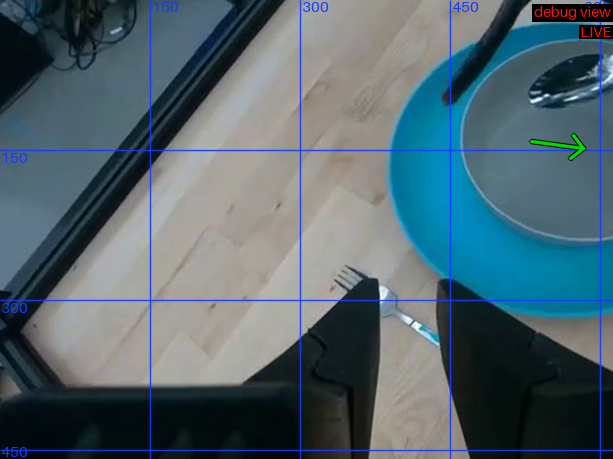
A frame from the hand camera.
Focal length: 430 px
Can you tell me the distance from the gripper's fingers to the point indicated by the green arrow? It measures 292 mm.
